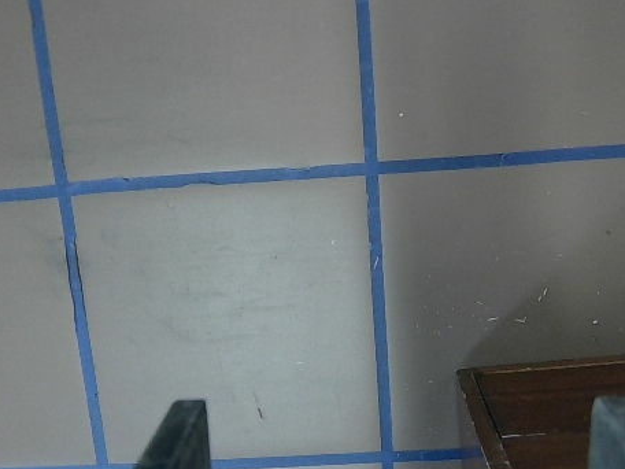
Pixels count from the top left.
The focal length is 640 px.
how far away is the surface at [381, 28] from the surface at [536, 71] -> around 11.7 cm
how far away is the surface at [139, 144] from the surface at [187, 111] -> around 4.5 cm
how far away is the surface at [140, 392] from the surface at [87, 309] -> around 8.0 cm
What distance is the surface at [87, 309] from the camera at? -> around 52.0 cm
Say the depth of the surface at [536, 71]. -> around 46.0 cm
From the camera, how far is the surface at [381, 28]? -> around 46.5 cm
